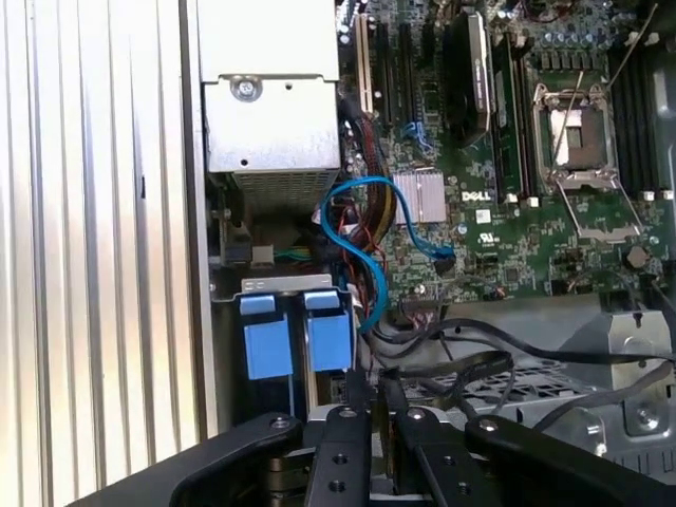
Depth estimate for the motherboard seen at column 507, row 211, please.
36.9 centimetres

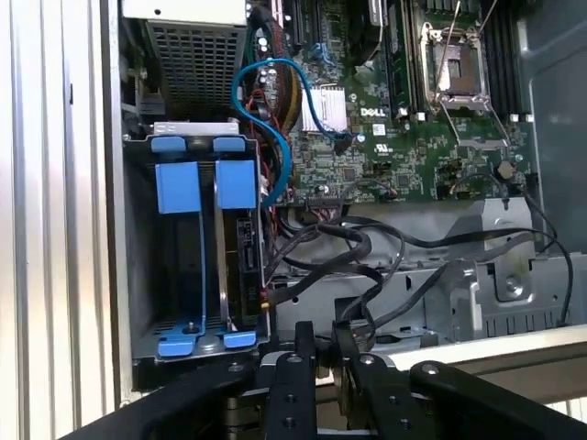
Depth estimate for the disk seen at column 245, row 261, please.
19.8 centimetres

